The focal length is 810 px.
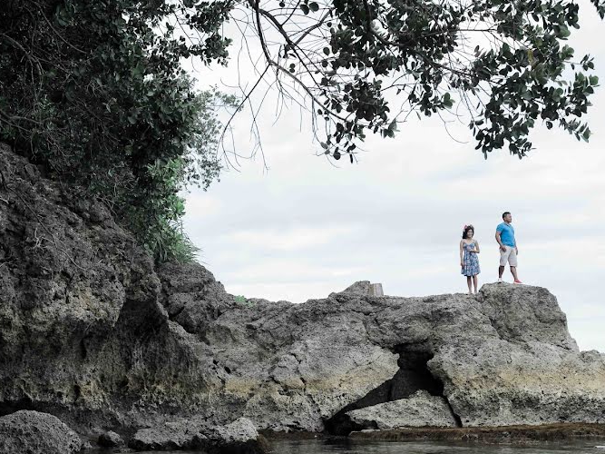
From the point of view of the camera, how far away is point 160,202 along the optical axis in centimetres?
1463

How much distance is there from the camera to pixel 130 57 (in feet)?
31.6

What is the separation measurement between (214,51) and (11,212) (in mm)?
3913

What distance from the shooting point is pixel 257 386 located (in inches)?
629

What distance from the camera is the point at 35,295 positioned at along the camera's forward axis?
12.0m

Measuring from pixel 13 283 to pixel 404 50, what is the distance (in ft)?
22.4

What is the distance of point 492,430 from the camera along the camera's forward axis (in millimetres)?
14805

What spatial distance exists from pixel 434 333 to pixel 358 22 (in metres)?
9.84

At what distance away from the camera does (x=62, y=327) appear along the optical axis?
12.4 m

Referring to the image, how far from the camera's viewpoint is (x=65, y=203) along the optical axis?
1361 cm

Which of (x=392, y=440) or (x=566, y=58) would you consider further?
(x=392, y=440)

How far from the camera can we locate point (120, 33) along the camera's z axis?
9306mm

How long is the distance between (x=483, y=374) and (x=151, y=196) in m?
7.37

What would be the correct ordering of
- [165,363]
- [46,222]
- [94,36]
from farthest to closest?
[165,363] > [46,222] > [94,36]

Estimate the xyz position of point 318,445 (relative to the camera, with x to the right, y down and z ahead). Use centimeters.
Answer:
(28, 378, 1400)

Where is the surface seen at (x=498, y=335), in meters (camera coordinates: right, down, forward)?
(4.09, 2.27, 16.96)

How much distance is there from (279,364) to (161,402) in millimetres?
2578

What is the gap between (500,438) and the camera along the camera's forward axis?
573 inches

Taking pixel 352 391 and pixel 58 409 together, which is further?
pixel 352 391

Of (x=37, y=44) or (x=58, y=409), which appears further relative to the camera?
(x=58, y=409)

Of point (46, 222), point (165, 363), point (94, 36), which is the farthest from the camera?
point (165, 363)

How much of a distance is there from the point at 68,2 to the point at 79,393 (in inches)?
289

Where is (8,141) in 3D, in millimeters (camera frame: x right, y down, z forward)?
(-5010, -1461, 13813)
